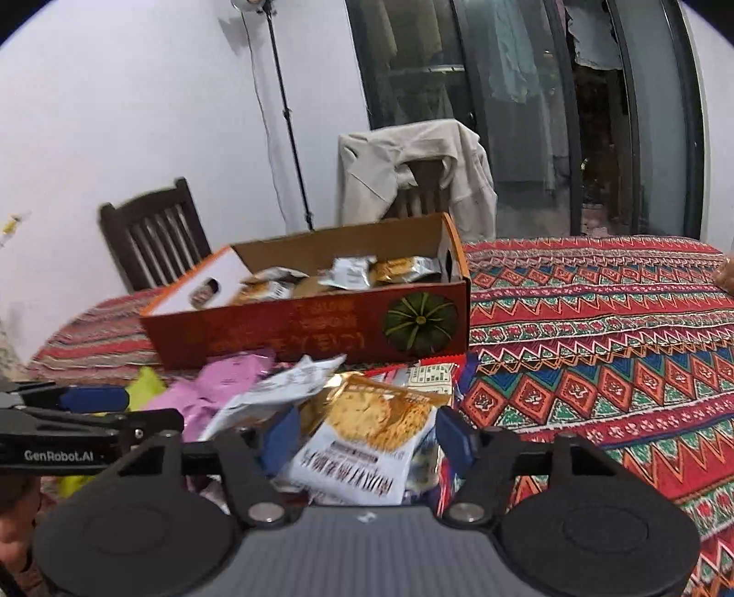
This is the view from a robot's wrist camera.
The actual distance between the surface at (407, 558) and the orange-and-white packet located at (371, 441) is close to 11.9 centimeters.
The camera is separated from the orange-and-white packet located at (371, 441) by 16.2 centimeters.
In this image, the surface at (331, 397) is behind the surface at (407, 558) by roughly 14.5 centimeters.
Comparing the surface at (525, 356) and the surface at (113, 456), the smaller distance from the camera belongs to the surface at (113, 456).
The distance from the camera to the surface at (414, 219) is 43.2 centimeters.
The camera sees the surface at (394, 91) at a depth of 157.1 centimeters.
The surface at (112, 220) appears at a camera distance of 65.5 centimeters.
